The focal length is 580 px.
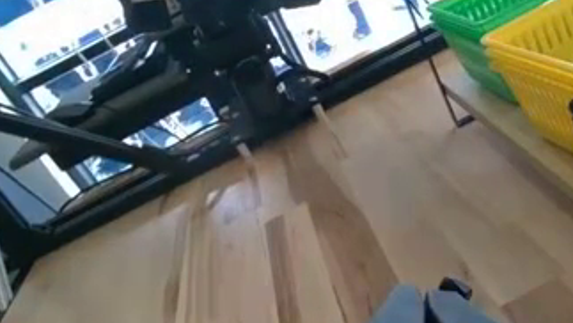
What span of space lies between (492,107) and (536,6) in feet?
0.330

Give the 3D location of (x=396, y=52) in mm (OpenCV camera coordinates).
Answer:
(150, -146, 777)

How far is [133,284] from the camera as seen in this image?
56.3cm

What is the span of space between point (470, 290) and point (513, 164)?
0.140m

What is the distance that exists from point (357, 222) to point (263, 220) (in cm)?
11.7

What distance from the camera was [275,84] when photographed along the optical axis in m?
0.752

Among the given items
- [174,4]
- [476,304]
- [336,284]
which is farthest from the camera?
[174,4]

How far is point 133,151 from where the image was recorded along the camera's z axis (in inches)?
29.74

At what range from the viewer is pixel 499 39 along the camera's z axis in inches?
13.29

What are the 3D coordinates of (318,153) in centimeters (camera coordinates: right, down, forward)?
(3.7, -0.8, 62.7)

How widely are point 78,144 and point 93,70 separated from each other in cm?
335.2

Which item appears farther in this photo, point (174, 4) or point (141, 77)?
point (141, 77)

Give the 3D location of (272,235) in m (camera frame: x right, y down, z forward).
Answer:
(-0.011, 0.066, 0.514)

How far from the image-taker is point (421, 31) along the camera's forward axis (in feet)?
2.605

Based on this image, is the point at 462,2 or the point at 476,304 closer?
the point at 476,304

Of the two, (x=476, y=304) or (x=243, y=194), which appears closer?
(x=476, y=304)

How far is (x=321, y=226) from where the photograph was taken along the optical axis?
487 mm

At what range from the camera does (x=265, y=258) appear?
484 millimetres

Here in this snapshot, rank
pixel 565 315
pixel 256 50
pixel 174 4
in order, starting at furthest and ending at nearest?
pixel 256 50 → pixel 174 4 → pixel 565 315

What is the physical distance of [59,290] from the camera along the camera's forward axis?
2.104 feet

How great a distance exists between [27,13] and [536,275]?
393.1 centimetres

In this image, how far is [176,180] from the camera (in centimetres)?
76.9

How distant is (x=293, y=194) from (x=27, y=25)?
3.656 metres
